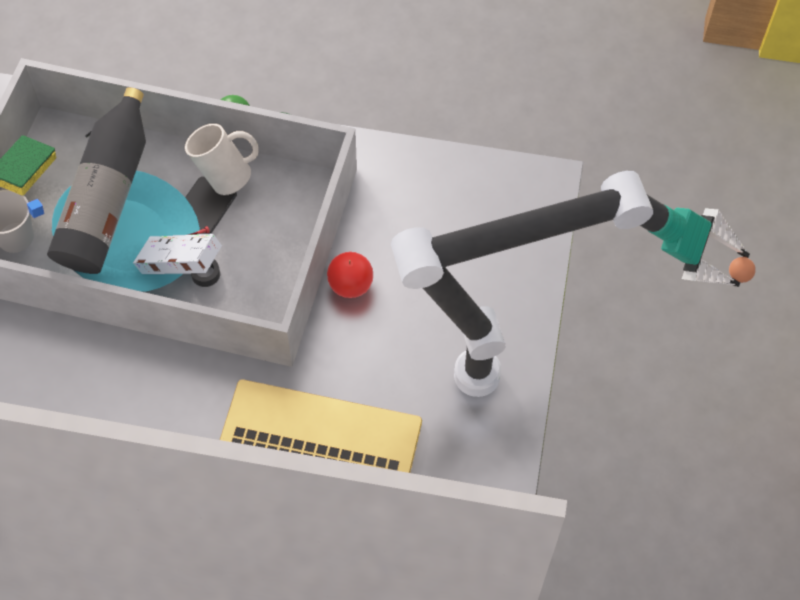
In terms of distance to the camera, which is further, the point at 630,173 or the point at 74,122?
the point at 74,122

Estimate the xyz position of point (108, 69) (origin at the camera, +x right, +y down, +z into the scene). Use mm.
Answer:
(-765, -605, 3483)

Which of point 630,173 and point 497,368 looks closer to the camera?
point 630,173

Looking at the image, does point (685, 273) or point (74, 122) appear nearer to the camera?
point (685, 273)

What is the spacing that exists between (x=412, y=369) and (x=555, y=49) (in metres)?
1.63

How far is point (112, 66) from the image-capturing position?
348.8 centimetres

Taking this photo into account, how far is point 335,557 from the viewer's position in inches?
67.89

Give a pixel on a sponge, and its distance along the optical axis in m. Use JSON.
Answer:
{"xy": [25, 164], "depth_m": 2.212}

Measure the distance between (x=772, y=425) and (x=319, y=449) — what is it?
1.34m

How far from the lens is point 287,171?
2.33m

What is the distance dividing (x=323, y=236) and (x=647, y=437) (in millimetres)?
1142

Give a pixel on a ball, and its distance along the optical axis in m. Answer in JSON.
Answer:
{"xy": [742, 269], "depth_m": 2.026}

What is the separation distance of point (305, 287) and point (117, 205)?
0.33 metres

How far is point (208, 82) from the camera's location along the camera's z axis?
11.364 ft

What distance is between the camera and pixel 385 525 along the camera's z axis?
5.187ft

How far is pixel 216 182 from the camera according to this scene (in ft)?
7.38

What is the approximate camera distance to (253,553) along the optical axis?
1.77m

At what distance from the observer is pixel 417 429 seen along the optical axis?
6.826 feet

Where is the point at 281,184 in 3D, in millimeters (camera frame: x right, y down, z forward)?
(-207, -201, 2315)
